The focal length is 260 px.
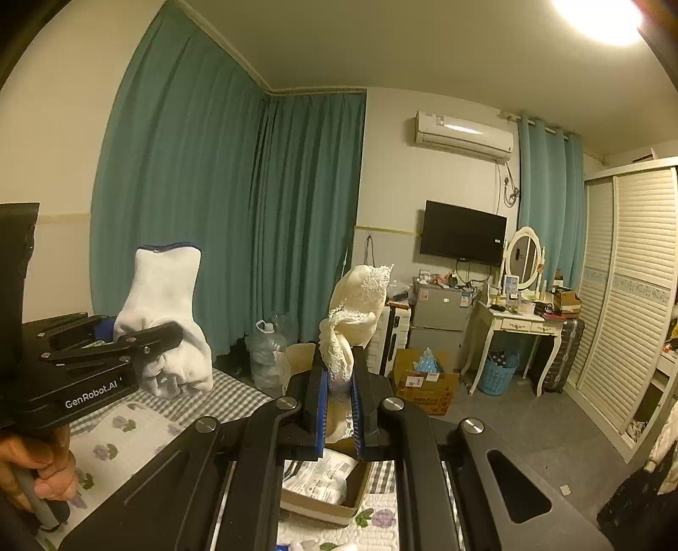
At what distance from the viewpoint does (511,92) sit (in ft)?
4.278

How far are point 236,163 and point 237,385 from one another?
173.2 centimetres

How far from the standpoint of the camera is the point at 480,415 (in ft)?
4.827

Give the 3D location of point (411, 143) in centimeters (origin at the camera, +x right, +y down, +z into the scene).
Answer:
(60.3, -116.6, 189.0)

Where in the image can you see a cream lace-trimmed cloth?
[356, 310]

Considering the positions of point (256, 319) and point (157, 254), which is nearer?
point (157, 254)

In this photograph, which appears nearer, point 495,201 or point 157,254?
point 157,254

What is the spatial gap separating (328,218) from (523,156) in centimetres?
186.9

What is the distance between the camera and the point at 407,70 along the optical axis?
1455mm

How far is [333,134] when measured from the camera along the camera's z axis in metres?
2.010

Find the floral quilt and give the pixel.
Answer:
(127, 437)

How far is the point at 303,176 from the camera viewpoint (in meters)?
2.100

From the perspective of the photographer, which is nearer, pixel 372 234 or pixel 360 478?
pixel 360 478

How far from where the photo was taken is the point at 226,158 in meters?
1.618

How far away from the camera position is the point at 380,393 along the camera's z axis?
8.7 centimetres

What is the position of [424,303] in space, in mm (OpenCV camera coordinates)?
(587, 130, 1713)

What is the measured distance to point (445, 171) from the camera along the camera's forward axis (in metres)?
1.873

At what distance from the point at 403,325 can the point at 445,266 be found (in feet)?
2.139

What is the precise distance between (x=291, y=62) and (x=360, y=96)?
704 millimetres
